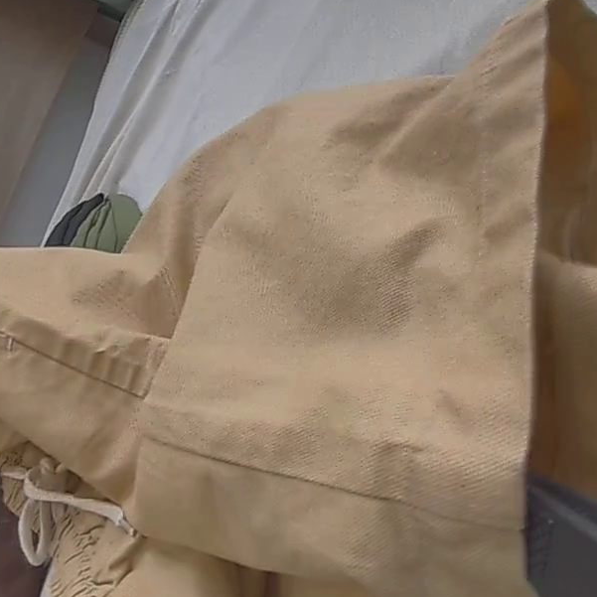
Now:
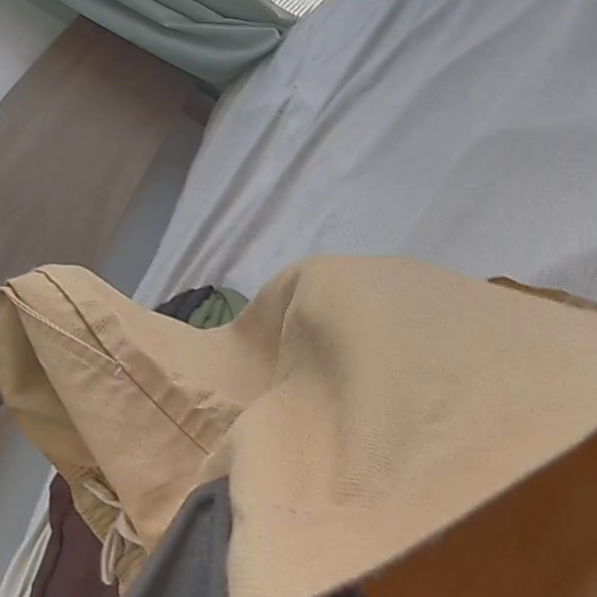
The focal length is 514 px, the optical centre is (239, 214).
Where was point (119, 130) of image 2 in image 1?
[23, 65]
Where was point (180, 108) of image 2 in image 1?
[83, 34]
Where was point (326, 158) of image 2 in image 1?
[203, 46]
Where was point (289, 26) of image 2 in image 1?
out of view
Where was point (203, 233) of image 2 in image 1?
[100, 153]
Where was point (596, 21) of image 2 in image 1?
out of view
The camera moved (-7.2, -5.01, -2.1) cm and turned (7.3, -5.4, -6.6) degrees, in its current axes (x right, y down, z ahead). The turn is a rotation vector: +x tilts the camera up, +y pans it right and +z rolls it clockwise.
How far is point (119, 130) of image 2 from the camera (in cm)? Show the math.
In image 1: (23, 65)
Lens distortion: too large to triangulate
Depth ≈ 129.1 cm
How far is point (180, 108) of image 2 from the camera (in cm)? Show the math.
In image 1: (83, 34)
Lens distortion: too large to triangulate
Depth ≈ 141.6 cm
